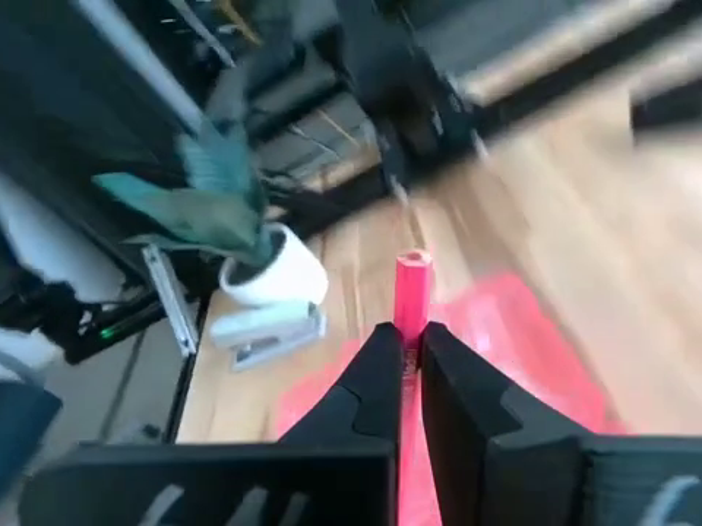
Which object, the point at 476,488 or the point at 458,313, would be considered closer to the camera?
the point at 476,488

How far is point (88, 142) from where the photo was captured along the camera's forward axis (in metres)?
0.535

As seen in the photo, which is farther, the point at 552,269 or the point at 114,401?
the point at 114,401

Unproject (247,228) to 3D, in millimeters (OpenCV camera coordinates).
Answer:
(-100, -33, 465)

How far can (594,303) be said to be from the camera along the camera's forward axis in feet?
1.128

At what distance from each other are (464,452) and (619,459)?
1.43 inches

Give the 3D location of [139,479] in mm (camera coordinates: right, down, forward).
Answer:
(-16, 16, 35)

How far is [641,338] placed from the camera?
1.011 ft

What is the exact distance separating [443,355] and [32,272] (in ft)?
2.499

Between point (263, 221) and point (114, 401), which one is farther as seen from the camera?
point (114, 401)

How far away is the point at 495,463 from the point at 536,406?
0.58 inches

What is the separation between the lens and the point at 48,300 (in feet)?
2.242

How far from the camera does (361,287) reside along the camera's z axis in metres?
0.502

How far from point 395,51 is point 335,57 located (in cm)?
41.0

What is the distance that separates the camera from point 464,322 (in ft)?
1.304

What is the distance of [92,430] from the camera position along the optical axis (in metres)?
2.144

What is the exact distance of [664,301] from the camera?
31.5 cm
